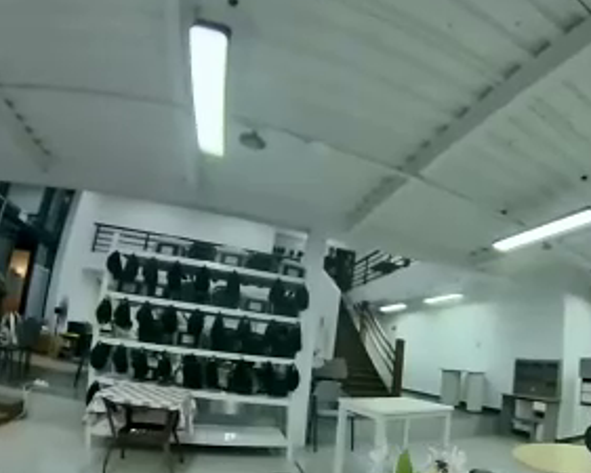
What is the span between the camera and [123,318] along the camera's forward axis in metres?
2.90

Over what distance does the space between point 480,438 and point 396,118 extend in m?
4.44

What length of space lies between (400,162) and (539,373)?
153.30 inches

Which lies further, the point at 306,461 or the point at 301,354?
the point at 301,354

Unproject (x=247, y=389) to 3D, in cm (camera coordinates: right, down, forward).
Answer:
(-54.9, 151.4, 303.9)

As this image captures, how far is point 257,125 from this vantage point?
2.78 meters

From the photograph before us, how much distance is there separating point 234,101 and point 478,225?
3.10m

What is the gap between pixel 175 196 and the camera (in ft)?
12.90

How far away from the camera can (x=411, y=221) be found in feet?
13.23

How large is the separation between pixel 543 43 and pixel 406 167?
5.206ft

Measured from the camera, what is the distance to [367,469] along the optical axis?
2.50m

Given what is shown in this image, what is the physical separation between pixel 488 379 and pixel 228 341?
443.1 cm

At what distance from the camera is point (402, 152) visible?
274.5cm

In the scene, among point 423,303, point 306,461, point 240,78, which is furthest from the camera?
point 423,303

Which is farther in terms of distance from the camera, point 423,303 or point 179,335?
point 423,303

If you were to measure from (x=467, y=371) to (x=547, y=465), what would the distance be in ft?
15.55

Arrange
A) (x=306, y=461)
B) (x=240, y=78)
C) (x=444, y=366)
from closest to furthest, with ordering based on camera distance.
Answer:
(x=240, y=78)
(x=306, y=461)
(x=444, y=366)

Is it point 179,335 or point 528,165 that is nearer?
point 528,165

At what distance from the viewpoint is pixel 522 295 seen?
433.1 cm

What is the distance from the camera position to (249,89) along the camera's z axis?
2449 millimetres

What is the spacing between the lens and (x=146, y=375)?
2.86 metres

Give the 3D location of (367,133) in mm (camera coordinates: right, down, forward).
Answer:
(560, -875, 2647)

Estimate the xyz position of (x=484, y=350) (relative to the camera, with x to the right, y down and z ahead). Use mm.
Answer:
(3313, 1940, 4686)
